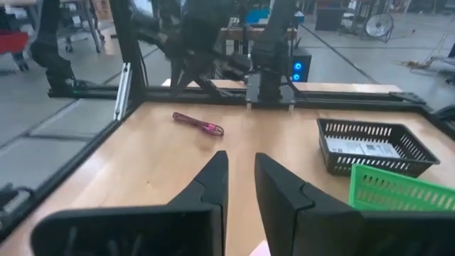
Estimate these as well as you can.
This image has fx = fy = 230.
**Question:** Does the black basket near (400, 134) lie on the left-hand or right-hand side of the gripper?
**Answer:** right

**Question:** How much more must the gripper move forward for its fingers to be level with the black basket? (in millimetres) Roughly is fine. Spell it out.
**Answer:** two hundred eighty-two millimetres

